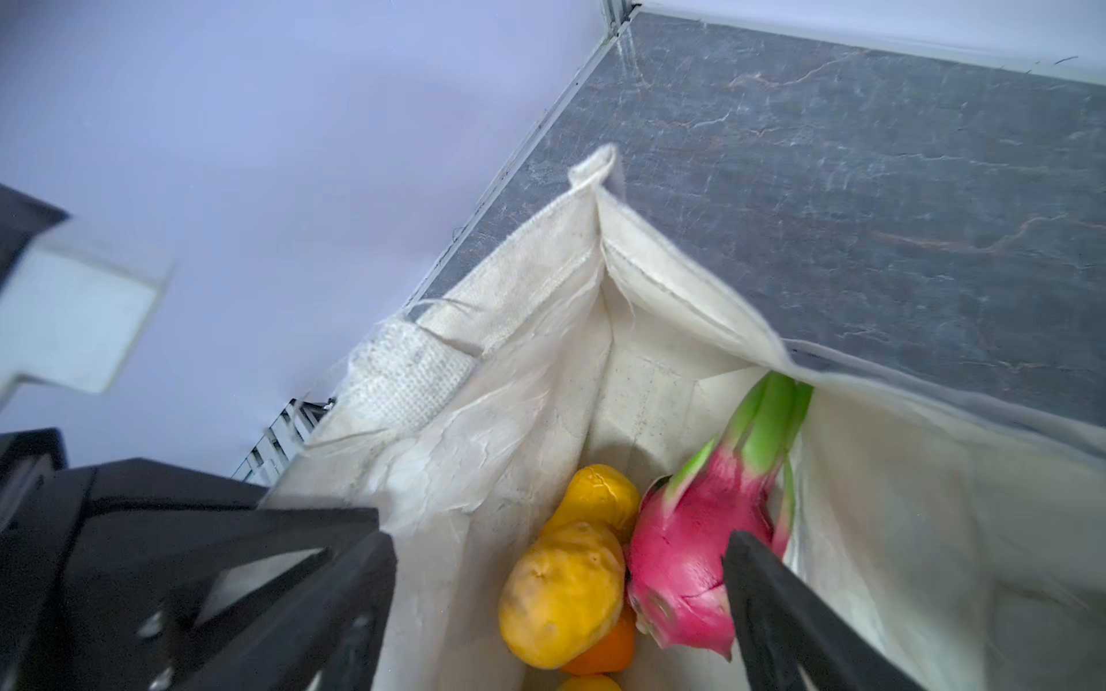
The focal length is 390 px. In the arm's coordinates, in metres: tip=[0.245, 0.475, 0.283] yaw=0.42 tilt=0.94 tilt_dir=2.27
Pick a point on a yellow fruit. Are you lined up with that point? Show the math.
Yellow fruit: pixel (562, 591)
Spot straight below the gripper: (653, 532)
Error right in the picture ≈ -0.056 m
Error up in the picture ≈ -0.031 m
Picture right, in the arm's axes = (cos(yaw), sin(yaw)) = (cos(0.42), sin(0.42)) = (0.913, 0.408)
Picture up, in the arm's axes = (-sin(yaw), cos(yaw)) = (-0.408, 0.913)
Move = error right × picture right + error up × picture up = -0.056 × (0.913, 0.408) + (-0.031) × (-0.408, 0.913) = (-0.038, -0.051) m
Goal = tip + move = (0.245, 0.475) + (-0.038, -0.051) = (0.207, 0.424) m
Distance to move = √((-0.038)² + (-0.051)²) = 0.064 m
Lined up (within 0.02 m)? 0.064 ≥ 0.02, so no
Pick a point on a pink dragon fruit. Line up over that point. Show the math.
Pink dragon fruit: pixel (712, 500)
Spot straight below the gripper: (653, 532)
Error right in the picture ≈ 0.037 m
Error up in the picture ≈ 0.017 m
Picture right, in the arm's axes = (cos(yaw), sin(yaw)) = (cos(0.42), sin(0.42)) = (0.913, 0.408)
Picture up, in the arm's axes = (-sin(yaw), cos(yaw)) = (-0.408, 0.913)
Move = error right × picture right + error up × picture up = 0.037 × (0.913, 0.408) + 0.017 × (-0.408, 0.913) = (0.027, 0.031) m
Goal = tip + move = (0.245, 0.475) + (0.027, 0.031) = (0.272, 0.506) m
Distance to move = √(0.027² + 0.031²) = 0.041 m
Lined up to begin with (within 0.02 m)? 0.041 ≥ 0.02, so no
